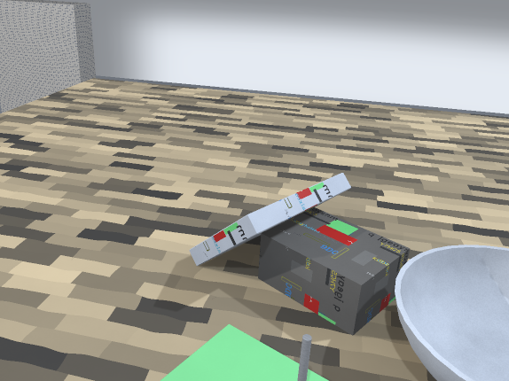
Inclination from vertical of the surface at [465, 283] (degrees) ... 38 degrees
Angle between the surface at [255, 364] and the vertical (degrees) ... 90 degrees
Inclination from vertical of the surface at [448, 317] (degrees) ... 56 degrees
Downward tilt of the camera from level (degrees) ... 25 degrees
